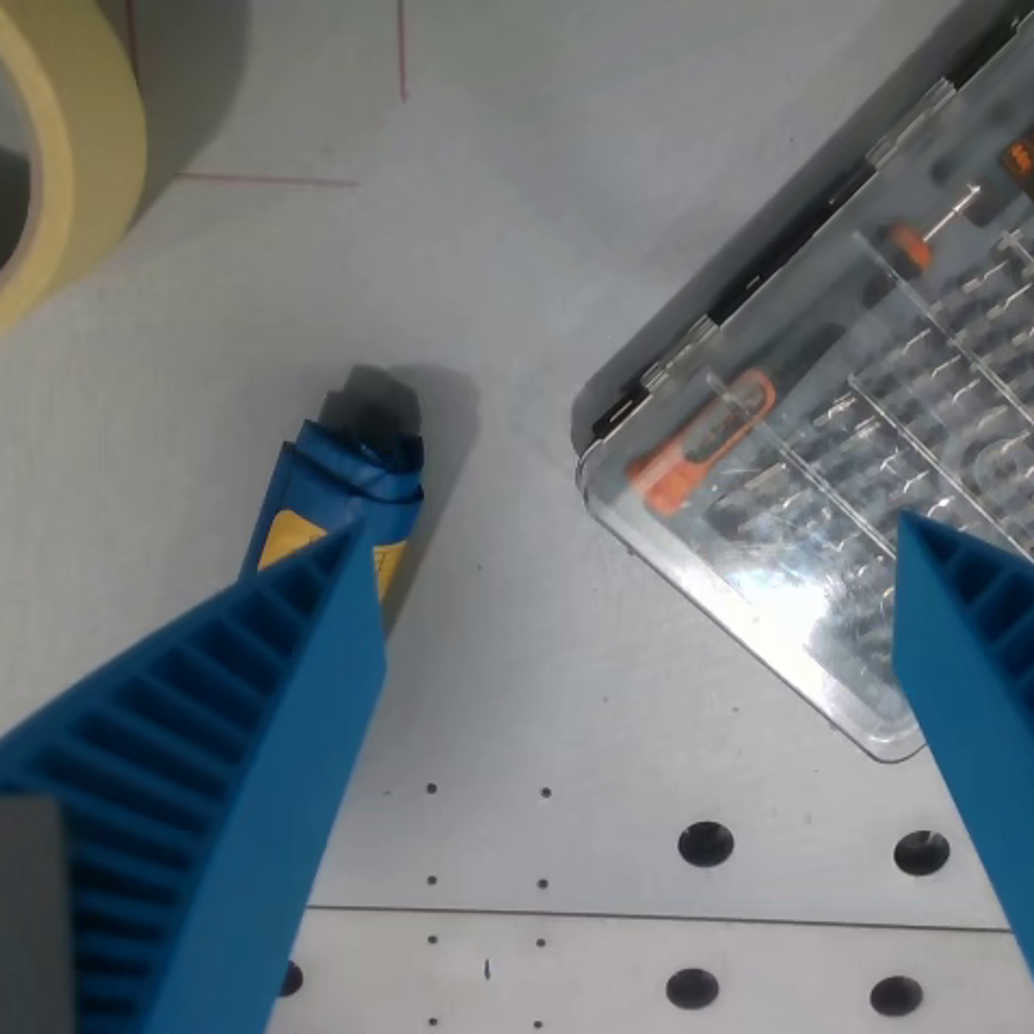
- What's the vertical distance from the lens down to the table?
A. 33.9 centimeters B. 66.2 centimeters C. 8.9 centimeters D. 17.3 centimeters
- A
